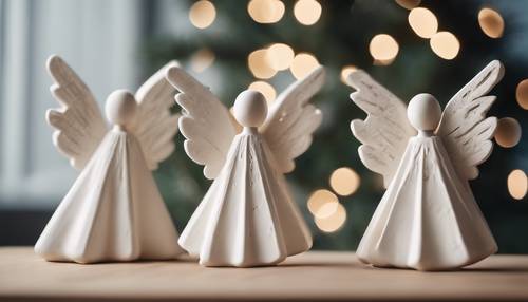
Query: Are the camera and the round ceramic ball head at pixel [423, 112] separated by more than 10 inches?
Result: Yes
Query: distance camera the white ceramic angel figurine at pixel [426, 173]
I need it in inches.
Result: 24.1 inches
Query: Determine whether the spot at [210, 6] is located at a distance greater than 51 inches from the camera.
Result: No
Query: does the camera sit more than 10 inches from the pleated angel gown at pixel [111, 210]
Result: Yes
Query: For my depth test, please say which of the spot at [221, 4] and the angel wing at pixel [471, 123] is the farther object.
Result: The spot at [221, 4]
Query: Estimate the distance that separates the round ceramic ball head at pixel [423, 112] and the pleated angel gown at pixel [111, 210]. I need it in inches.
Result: 7.9 inches
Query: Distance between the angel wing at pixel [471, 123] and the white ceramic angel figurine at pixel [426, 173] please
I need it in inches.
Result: 1.6 inches
